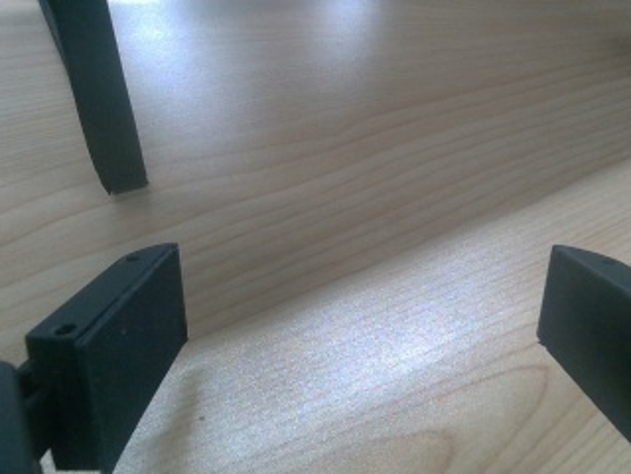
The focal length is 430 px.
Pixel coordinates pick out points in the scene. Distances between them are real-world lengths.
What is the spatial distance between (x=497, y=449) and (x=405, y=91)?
6.73 inches

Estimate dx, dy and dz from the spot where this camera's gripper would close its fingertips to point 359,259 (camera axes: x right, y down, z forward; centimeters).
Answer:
(0.3, 0.1, 3.4)

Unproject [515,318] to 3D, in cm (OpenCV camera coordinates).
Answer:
(6.5, 2.7, 13.7)

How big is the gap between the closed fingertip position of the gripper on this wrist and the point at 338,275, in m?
0.030

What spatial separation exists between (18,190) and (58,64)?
8.5 centimetres

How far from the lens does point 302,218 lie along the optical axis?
0.155 m

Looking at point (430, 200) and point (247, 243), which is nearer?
point (247, 243)

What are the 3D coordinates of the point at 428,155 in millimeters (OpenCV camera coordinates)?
(50, -36, 188)

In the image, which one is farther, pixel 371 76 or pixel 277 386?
pixel 371 76

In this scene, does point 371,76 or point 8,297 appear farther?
point 371,76

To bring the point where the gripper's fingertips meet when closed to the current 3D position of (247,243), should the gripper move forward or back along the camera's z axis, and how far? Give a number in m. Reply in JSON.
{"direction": "forward", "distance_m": 0.033}

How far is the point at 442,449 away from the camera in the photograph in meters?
0.109

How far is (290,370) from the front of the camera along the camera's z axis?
11.8 cm

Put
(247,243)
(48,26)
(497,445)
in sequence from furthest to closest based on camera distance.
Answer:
1. (48,26)
2. (247,243)
3. (497,445)

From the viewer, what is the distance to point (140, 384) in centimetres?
7.6

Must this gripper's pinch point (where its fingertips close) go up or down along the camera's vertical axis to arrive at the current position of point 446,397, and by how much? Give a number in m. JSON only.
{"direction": "down", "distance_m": 0.038}

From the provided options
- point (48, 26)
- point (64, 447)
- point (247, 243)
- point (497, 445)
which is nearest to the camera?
point (64, 447)

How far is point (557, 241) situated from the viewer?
6.41 inches

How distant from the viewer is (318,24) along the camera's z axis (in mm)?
259

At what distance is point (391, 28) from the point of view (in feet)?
0.882

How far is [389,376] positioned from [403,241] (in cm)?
5.1

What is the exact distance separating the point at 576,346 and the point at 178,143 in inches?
6.01

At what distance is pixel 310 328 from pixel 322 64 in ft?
0.518

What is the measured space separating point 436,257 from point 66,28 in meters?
0.128

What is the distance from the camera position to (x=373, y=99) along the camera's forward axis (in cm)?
21.2

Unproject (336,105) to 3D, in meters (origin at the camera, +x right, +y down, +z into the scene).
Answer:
(0.010, -0.063, 0.205)

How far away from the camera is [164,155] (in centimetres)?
16.9
